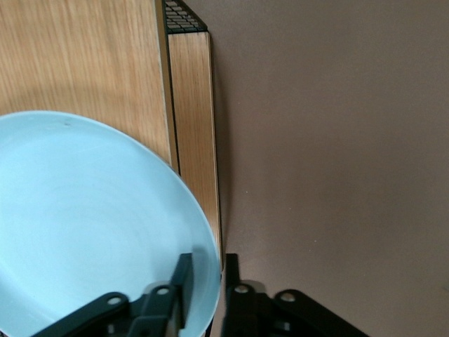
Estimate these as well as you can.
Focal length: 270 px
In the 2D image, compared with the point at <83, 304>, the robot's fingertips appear higher.
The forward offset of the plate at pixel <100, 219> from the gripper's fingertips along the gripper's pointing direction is 0.9 cm.
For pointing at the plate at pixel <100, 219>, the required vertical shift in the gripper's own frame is up.
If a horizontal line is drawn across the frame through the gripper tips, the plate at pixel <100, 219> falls above it.
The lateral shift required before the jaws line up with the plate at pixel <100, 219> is 6.8 cm to the left.
